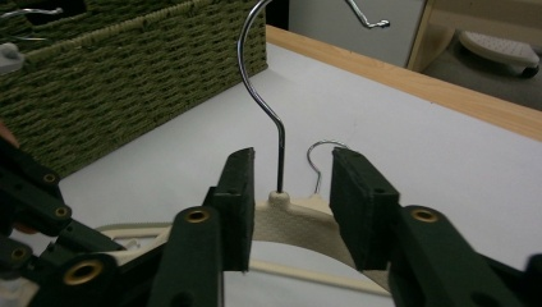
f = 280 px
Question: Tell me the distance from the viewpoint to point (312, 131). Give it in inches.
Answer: It's roughly 12.4 in from the lens.

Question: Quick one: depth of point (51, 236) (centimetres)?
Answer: It's about 15.4 cm away.

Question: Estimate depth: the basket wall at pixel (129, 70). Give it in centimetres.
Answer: The depth is 28.1 cm.

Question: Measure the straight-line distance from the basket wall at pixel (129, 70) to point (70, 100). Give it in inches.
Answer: About 2.4 in apart.

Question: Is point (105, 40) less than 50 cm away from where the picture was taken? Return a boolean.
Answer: true

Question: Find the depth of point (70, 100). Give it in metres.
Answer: Looks like 0.256 m.

